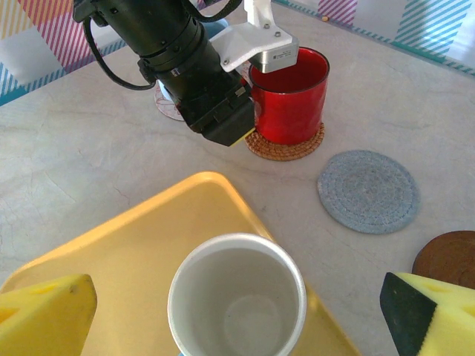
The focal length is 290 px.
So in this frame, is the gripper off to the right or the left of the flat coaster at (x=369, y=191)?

left

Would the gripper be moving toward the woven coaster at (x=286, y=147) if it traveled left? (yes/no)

No

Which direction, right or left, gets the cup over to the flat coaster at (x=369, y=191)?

right

